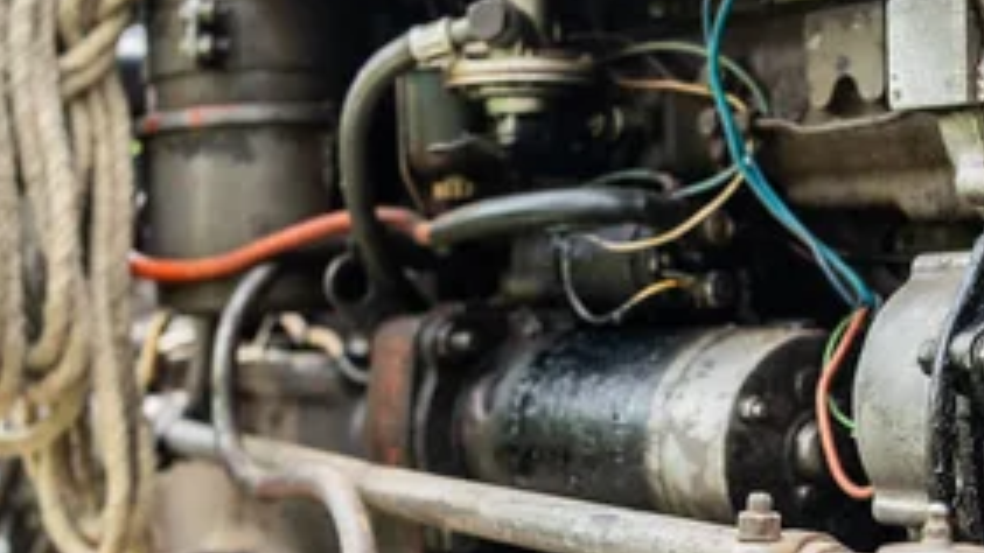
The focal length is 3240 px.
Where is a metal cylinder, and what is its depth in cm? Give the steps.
Pixel: (646, 418)
Opposite edges: (453, 418), (810, 418)
Apparent span = 810 - 453 = 357 px
Real span ~ 18.4 cm
Distance = focal length * real span / apparent span = 3240 * 18.4 / 357 = 167.0 cm
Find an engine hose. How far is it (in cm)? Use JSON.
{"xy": [299, 484], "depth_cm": 182.7}
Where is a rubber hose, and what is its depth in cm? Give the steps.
Pixel: (362, 173)
Opposite edges: (372, 54), (376, 299)
Apparent span = sqrt((376 - 372)**2 + (299 - 54)**2) = 245 px
Real span ~ 14.3 cm
Distance = focal length * real span / apparent span = 3240 * 14.3 / 245 = 189.1 cm
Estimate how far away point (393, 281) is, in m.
1.954
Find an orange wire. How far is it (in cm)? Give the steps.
Pixel: (264, 250)
Opposite edges: (134, 274), (421, 218)
Apparent span = sqrt((421 - 134)**2 + (274 - 218)**2) = 292 px
Real span ~ 17.8 cm
Distance = focal length * real span / apparent span = 3240 * 17.8 / 292 = 197.5 cm
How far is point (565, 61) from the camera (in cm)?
177.2
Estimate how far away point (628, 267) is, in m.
1.738
